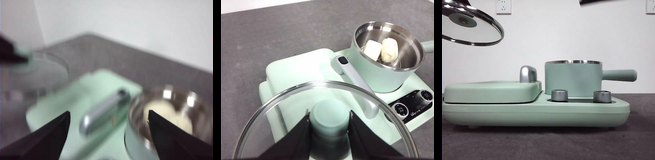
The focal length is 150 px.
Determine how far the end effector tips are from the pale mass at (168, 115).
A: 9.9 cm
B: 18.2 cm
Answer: B
